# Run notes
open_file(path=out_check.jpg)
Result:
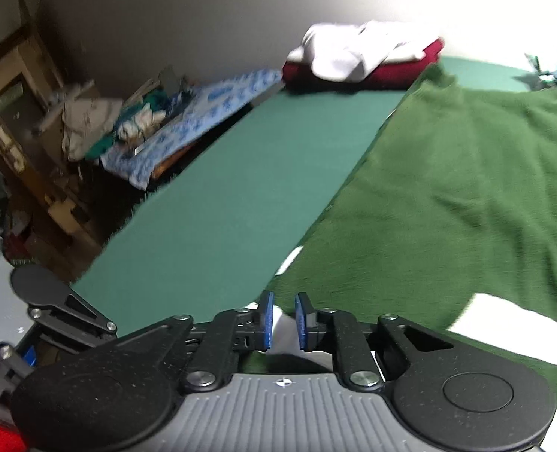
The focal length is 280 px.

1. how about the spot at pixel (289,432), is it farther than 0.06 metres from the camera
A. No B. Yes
A
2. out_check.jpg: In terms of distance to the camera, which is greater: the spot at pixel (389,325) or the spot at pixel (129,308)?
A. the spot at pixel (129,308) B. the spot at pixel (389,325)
A
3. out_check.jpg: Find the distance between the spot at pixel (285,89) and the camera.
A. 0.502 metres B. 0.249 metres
A
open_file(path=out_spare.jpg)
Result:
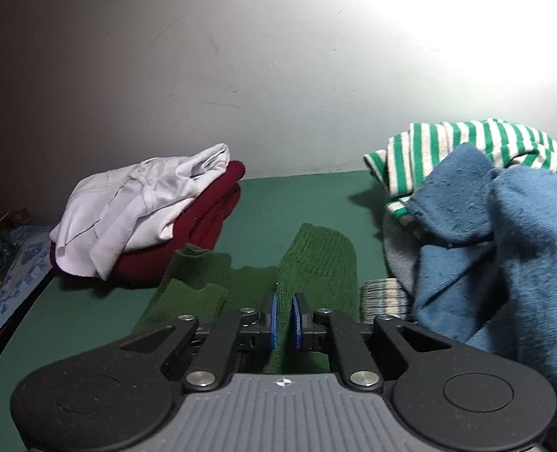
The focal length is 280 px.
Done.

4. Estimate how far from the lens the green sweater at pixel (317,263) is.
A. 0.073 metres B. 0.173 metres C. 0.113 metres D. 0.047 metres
B
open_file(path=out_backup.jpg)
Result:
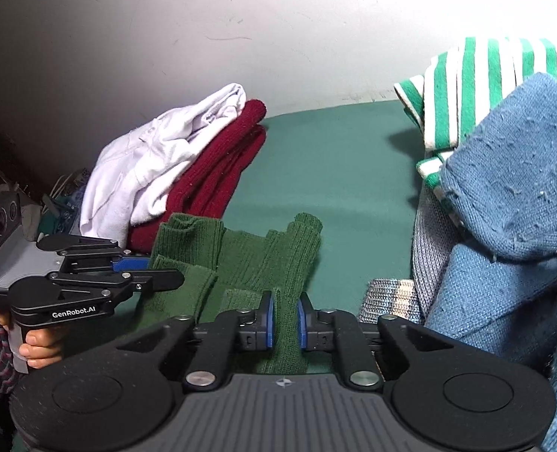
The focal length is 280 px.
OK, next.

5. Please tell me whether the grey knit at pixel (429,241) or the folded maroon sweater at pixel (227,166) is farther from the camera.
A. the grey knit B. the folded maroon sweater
B
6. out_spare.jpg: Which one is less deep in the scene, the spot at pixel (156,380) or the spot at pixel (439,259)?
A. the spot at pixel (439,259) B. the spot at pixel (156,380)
B
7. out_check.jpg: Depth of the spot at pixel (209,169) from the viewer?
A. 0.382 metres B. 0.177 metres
A
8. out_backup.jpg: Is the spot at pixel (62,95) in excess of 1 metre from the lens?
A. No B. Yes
A
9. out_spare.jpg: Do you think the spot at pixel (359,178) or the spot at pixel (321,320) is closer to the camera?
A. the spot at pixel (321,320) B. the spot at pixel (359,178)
A
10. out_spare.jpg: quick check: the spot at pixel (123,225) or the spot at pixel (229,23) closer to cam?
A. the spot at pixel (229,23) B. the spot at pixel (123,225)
B
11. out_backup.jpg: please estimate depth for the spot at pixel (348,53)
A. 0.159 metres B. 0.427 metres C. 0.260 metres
C
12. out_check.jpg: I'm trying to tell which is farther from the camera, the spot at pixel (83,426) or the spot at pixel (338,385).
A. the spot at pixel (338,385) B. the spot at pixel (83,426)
A
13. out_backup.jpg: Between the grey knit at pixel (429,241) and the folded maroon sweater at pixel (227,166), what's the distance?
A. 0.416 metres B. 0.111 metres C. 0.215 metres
C
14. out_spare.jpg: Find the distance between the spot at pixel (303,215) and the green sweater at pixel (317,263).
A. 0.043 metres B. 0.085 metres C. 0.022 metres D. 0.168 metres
D
